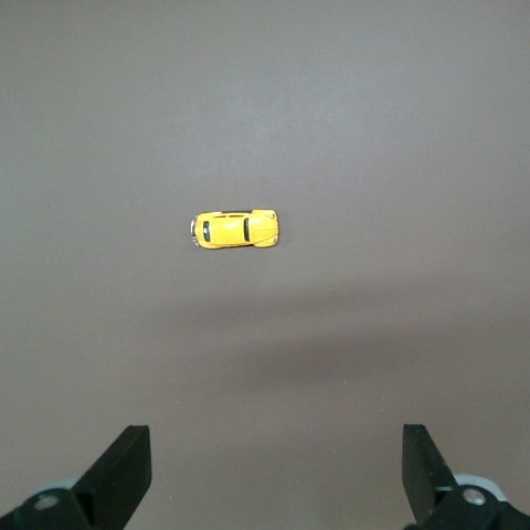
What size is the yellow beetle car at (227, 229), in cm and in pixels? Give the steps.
Real span: about 11.0 cm
Edges: (191, 231), (277, 227)
Span in pixels = sqrt((277 - 191)^2 + (231 - 227)^2) = 86 px
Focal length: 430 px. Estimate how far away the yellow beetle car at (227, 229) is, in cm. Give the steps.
Distance from the camera = focal length * real span / span in pixels = 430 * 11.0 / 86 = 55.0 cm
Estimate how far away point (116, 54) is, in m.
0.522
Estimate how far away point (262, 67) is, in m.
0.529
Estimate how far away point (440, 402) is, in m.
0.610
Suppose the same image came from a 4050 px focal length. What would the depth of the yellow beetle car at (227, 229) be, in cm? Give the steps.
Distance from the camera = focal length * real span / span in pixels = 4050 * 11.0 / 86 = 518.0 cm
